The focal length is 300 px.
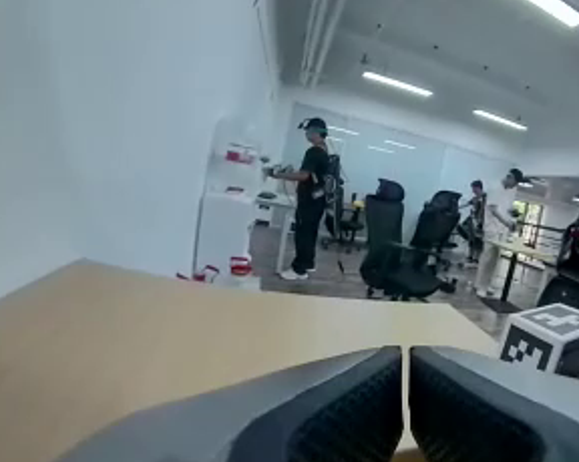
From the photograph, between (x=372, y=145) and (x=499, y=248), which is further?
(x=372, y=145)

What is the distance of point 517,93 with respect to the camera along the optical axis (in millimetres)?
3619

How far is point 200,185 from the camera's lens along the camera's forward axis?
1.729 metres

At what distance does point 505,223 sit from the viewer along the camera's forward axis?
2835 millimetres

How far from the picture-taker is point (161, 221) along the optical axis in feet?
4.183

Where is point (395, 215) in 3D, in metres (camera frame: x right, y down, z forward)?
(0.799, -0.110, 2.236)

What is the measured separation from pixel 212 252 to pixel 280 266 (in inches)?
49.15

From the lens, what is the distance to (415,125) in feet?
13.736

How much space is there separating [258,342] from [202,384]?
0.143 meters

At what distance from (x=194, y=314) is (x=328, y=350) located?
262 millimetres

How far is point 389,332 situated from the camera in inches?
23.85

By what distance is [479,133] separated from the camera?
394.2cm

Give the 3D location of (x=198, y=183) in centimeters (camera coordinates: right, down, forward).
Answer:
(-49.5, -24.5, 168.4)

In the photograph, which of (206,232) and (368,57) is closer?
(206,232)

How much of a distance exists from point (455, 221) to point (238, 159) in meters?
1.773

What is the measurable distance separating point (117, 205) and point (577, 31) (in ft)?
14.247

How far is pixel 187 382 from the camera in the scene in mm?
404

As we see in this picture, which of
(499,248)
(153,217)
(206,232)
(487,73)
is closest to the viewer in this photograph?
(153,217)

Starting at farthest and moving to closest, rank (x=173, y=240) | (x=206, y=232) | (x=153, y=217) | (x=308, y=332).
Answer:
1. (x=206, y=232)
2. (x=173, y=240)
3. (x=153, y=217)
4. (x=308, y=332)

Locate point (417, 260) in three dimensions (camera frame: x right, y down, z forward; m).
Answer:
(1.017, 0.256, 2.318)

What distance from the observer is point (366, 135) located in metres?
4.363

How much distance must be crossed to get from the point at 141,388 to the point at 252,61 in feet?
7.766

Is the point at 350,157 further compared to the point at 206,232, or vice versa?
the point at 350,157
